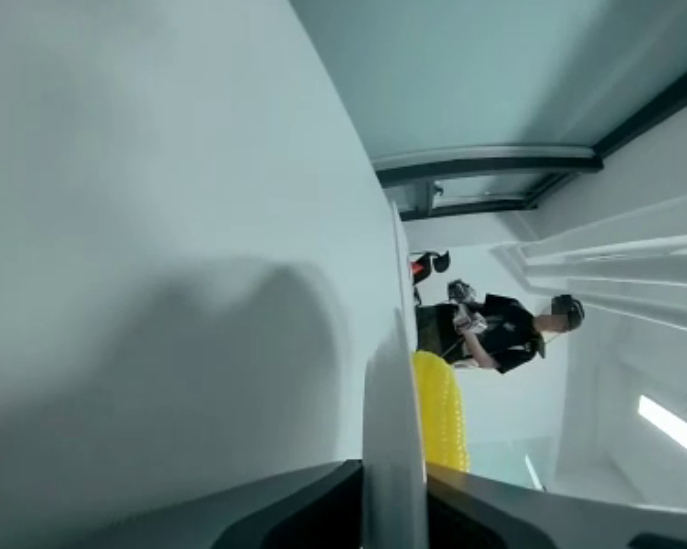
Prompt: At what distance from the camera does the spot at pixel (599, 134) appear, in cm?
Response: It's 77.4 centimeters away.

Prompt: Judging from the image, how far is the spot at pixel (556, 432) from the spot at pixel (576, 312), in cm?
Response: Close to 246.8 centimeters.

Prompt: How much larger is the depth of the spot at pixel (556, 432) than that of the spot at pixel (620, 271), in cm?
Response: by 131.0 centimeters

Prompt: What's the depth of the spot at pixel (576, 312) in this frame, in cm?
Response: Around 107.4 centimeters.

Prompt: Let me know the depth of the spot at pixel (508, 187). (in cm)
Response: Maybe 147.4 centimeters.

Prompt: How far away does the spot at pixel (435, 161) sit from the point where this was shot, in cm?
Response: It's 110.8 centimeters away.

